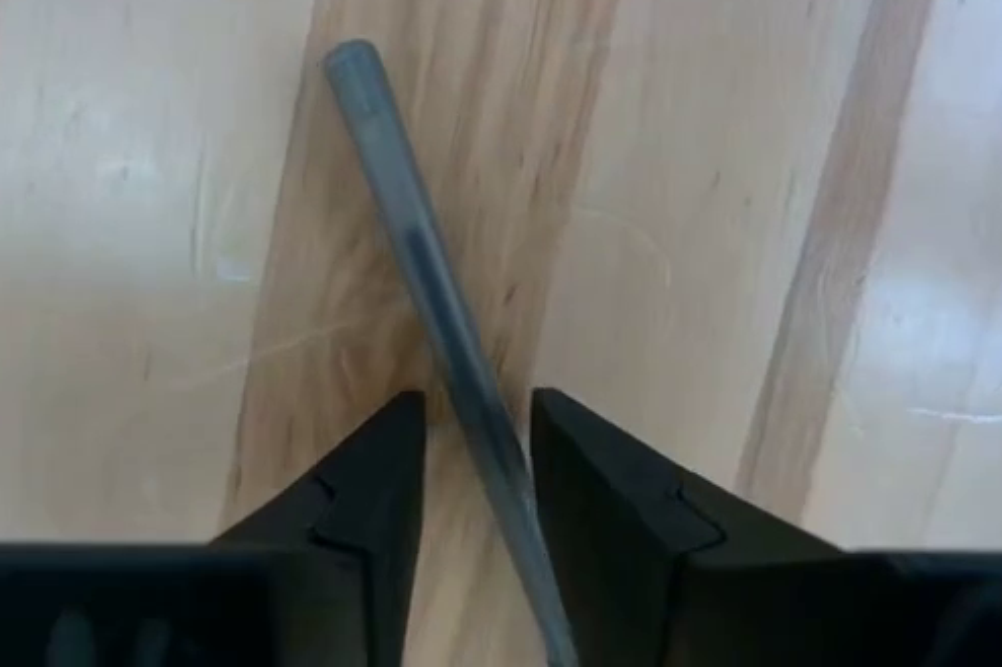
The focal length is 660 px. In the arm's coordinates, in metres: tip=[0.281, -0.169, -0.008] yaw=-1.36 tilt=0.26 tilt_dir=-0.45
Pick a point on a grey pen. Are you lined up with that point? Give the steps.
Grey pen: pixel (416, 260)
Spot straight below the gripper: (481, 423)
Offset right in the image ~ -0.012 m
Offset up in the image ~ 0.027 m
Image right, in the arm's axes = (cos(yaw), sin(yaw)) = (cos(-1.36), sin(-1.36)) = (0.209, -0.978)
Image up, in the arm's axes = (-sin(yaw), cos(yaw)) = (0.978, 0.209)
Move = offset right * image right + offset up * image up = -0.012 * (0.209, -0.978) + 0.027 * (0.978, 0.209) = (0.024, 0.017) m
Target = tip + move = (0.281, -0.169) + (0.024, 0.017) = (0.305, -0.152) m
Distance to move = sqrt(0.024**2 + 0.017**2) = 0.029 m
Lined up (within 0.02 m)? 0.029 >= 0.02, so no
